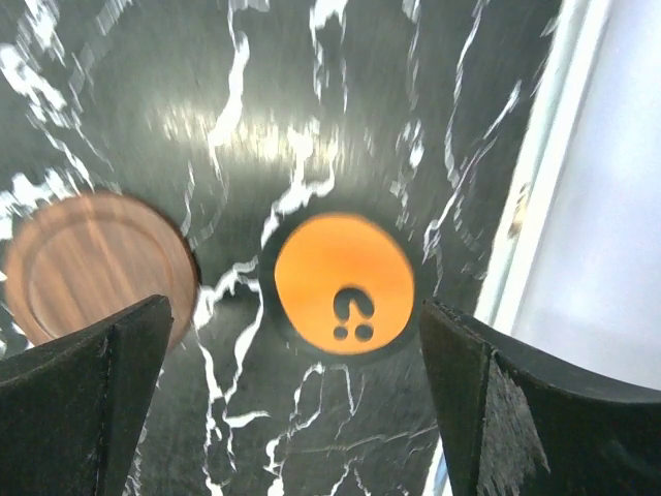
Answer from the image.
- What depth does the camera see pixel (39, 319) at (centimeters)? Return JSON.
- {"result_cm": 21.0}
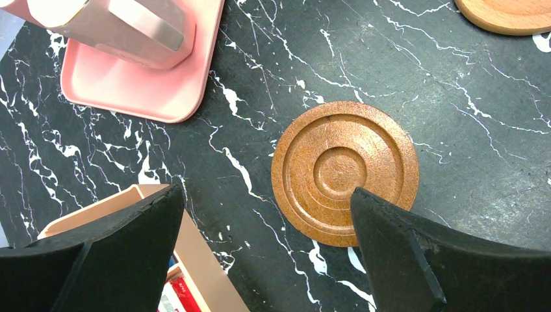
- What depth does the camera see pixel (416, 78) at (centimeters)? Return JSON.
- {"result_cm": 20.4}
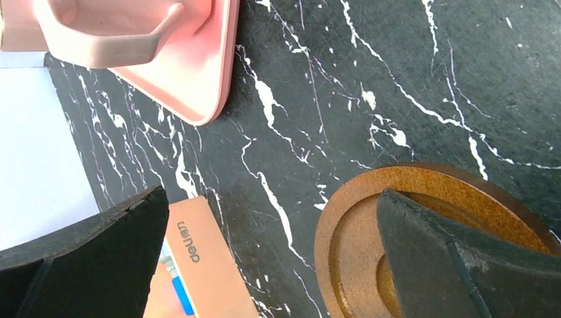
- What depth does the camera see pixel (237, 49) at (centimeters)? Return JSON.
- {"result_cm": 21.6}
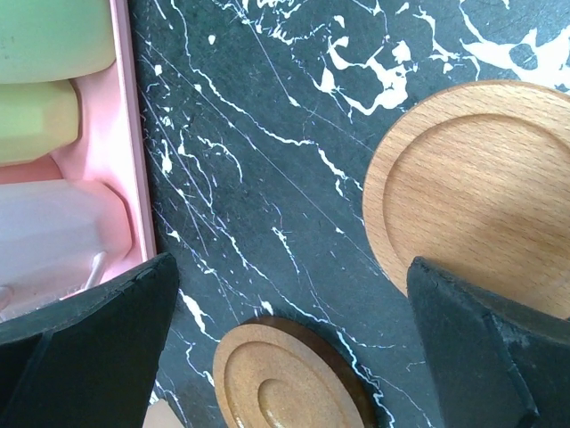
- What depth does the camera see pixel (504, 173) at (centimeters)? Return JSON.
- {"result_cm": 12.7}
